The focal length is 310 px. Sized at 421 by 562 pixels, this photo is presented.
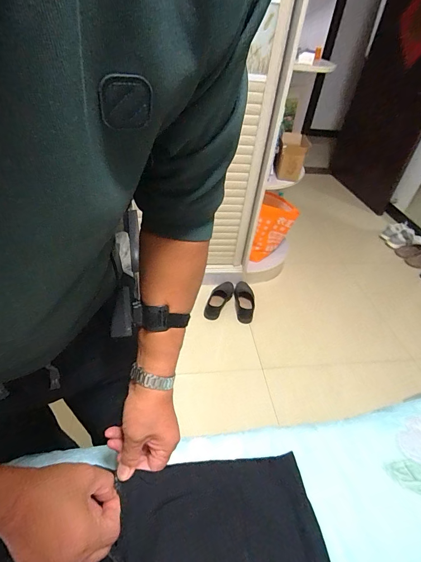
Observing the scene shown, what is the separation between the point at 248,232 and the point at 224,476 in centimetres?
130.3

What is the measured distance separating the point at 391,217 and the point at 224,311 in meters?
1.806

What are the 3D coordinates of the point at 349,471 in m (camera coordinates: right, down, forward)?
(0.250, 0.341, 0.563)

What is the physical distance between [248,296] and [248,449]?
3.685 feet

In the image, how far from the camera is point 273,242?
1859 millimetres

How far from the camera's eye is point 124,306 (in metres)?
0.435

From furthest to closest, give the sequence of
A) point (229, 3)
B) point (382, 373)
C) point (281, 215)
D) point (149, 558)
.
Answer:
point (281, 215) → point (382, 373) → point (149, 558) → point (229, 3)

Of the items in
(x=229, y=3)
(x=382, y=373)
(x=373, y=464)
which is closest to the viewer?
(x=229, y=3)

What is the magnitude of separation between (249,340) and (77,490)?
1.243 meters

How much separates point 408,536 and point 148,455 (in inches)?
16.43

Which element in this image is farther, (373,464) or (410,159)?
(410,159)

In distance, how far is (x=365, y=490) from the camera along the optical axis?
535 mm

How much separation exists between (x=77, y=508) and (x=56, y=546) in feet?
0.113

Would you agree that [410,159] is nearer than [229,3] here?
No

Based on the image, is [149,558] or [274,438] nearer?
[149,558]

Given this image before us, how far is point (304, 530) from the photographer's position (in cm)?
47.7

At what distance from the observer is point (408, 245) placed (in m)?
2.280

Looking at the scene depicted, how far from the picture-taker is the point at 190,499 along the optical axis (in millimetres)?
488

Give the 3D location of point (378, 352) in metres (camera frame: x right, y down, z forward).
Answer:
(0.907, 0.388, 1.693)

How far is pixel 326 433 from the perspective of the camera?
61.7cm

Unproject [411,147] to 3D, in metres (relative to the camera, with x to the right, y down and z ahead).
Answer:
(1.472, -0.977, 2.298)

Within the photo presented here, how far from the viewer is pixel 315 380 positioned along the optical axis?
152.3 centimetres

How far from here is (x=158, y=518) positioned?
46.0 centimetres
